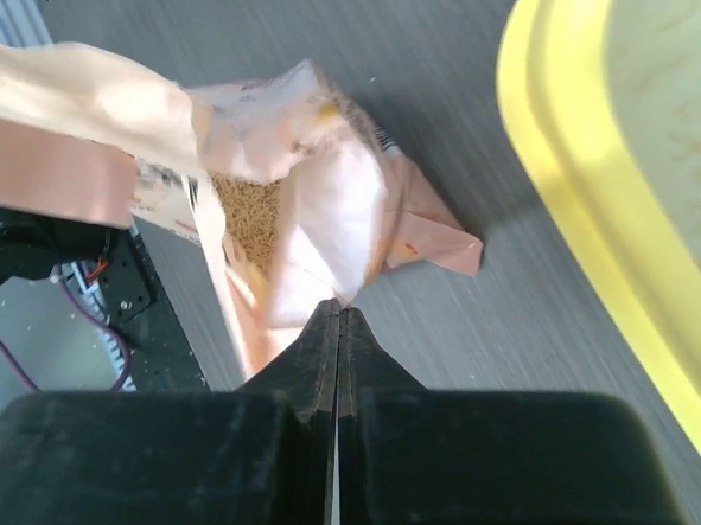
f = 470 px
### How much distance separates the camera from the spot at [541, 229]?
a. 288 mm
b. 163 mm
a.

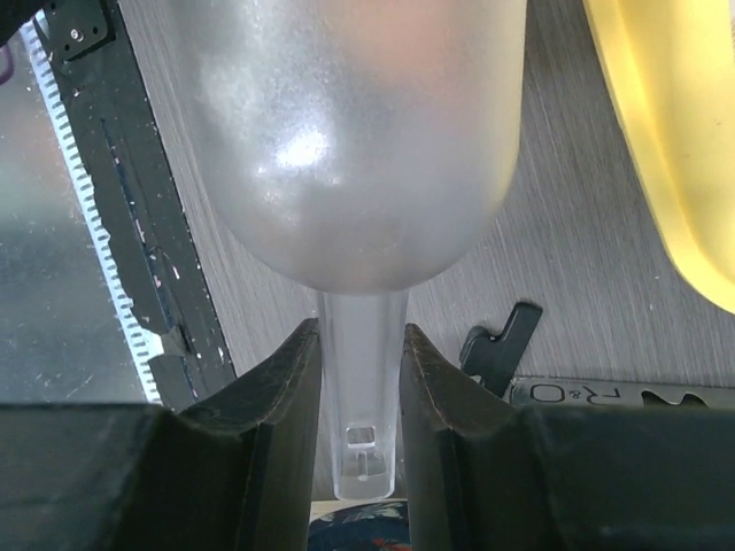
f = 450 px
### How much distance separates the camera from the spot at [623, 301]?
a. 326 mm
b. 607 mm
a.

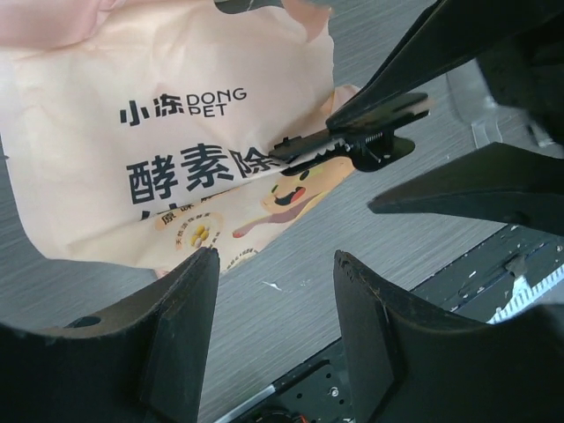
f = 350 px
### How much distance separates the camera from the spot at [120, 107]?
a. 49 mm
b. 174 mm
c. 93 mm
b.

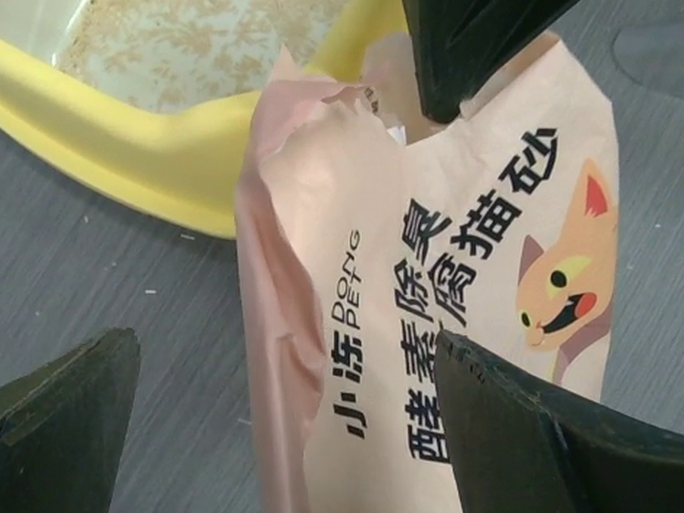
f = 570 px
### How much distance separates the camera from the spot at [149, 309]?
a. 385 mm
b. 231 mm
a.

